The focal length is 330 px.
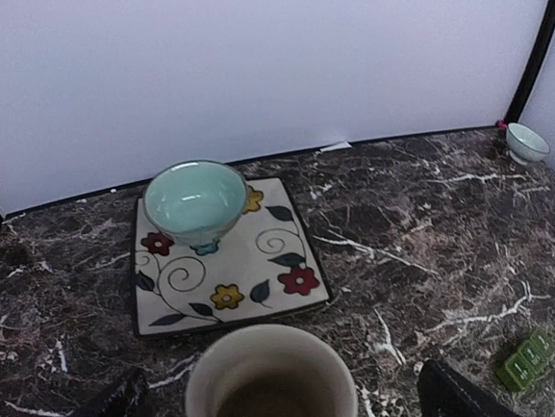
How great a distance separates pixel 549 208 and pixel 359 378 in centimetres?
51.5

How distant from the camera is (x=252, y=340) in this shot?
0.602ft

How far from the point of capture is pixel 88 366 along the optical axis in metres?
0.28

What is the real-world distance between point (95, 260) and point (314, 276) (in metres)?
0.27

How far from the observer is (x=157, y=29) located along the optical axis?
362 millimetres

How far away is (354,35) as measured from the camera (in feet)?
1.51

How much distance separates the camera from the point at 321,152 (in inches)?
21.68

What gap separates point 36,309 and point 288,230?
1.084ft

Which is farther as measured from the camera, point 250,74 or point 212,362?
point 250,74

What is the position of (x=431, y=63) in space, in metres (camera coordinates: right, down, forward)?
(0.292, -0.278, 0.542)

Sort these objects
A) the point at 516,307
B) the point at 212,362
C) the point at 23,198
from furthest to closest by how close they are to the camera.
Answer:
the point at 23,198 > the point at 516,307 > the point at 212,362

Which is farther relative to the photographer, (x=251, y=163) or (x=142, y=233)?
(x=251, y=163)

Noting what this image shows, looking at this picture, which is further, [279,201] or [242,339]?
[279,201]

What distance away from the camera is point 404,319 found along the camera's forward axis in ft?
1.10

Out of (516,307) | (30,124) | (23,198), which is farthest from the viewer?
(23,198)

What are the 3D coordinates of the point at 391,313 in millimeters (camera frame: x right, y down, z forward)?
(127, 117, 342)

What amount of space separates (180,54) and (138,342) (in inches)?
14.04

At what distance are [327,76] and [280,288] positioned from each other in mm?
341

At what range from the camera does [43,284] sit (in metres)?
0.34

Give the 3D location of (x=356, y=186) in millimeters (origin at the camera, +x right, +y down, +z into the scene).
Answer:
(120, -34, 493)

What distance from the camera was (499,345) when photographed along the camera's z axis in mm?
307

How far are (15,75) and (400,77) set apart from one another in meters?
0.62

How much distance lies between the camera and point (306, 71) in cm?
48.1
